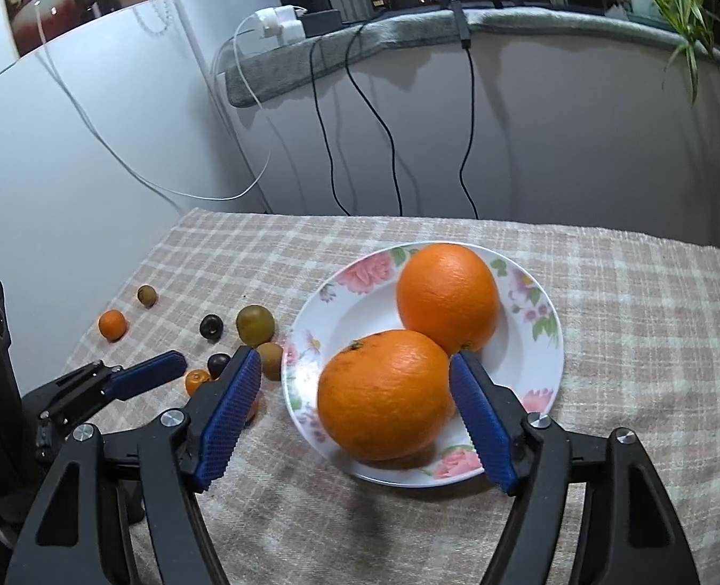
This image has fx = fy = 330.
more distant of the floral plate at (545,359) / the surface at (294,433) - The surface at (294,433)
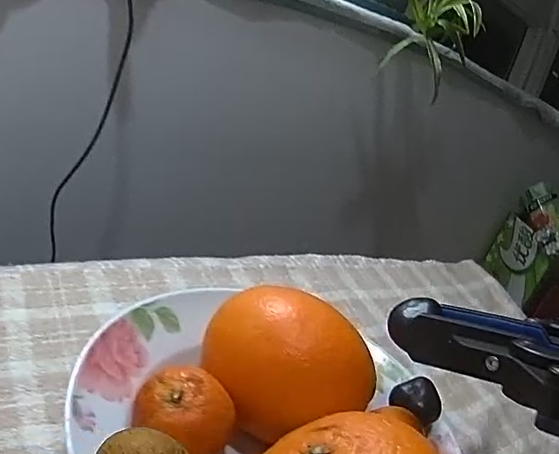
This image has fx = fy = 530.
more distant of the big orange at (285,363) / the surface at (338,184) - The surface at (338,184)
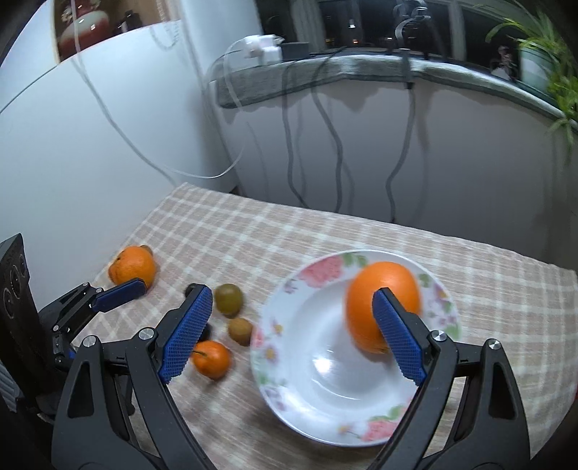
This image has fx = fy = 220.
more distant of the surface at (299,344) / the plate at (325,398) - The surface at (299,344)
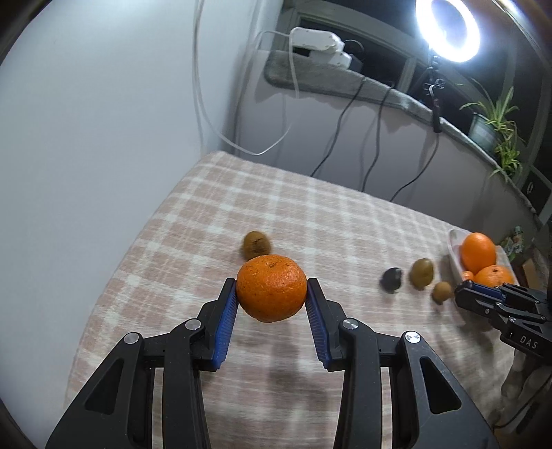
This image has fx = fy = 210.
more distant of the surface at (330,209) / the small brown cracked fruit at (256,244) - The surface at (330,209)
